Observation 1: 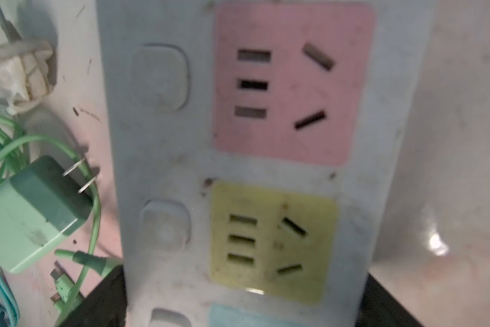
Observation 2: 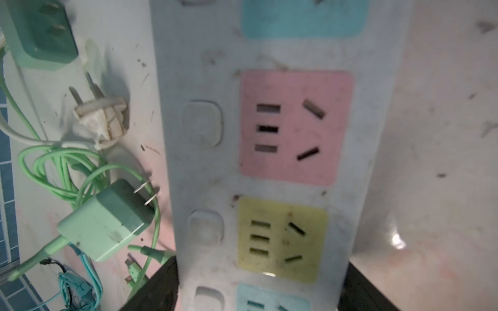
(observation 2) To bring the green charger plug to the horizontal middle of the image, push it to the right.
